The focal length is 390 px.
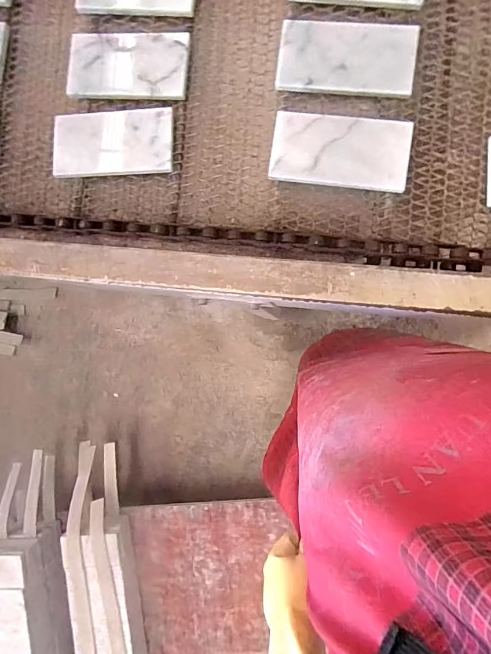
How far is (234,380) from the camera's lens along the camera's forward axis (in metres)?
1.311

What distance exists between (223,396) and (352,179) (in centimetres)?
98.2

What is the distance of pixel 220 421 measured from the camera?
1.311 meters

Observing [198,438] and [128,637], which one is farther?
[198,438]

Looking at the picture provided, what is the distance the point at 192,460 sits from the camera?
51.82 inches

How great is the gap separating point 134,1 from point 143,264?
1.131 ft

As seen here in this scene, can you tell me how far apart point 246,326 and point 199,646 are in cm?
93.4

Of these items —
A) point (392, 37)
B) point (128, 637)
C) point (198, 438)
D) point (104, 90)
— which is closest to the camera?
point (392, 37)

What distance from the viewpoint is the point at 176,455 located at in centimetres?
133.4

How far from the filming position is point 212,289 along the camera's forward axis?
0.483m

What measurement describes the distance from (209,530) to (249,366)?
50.3 centimetres

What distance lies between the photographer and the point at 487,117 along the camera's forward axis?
454 millimetres

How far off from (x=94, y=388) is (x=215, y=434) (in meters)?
0.490

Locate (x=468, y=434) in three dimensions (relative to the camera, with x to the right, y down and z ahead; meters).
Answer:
(0.132, 0.064, 0.229)

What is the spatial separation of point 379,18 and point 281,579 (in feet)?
2.236

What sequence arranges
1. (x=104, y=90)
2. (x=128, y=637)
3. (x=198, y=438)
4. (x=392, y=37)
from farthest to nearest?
(x=198, y=438) → (x=128, y=637) → (x=104, y=90) → (x=392, y=37)

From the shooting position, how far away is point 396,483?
0.241 m

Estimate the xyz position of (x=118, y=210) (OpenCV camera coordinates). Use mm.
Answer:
(-169, -155, 517)

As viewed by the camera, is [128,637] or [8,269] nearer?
[8,269]

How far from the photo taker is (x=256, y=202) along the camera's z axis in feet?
1.595

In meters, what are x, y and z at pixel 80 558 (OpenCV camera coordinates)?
(-0.445, 0.624, 1.040)

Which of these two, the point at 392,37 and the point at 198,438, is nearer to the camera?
the point at 392,37

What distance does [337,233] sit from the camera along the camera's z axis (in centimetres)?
46.6
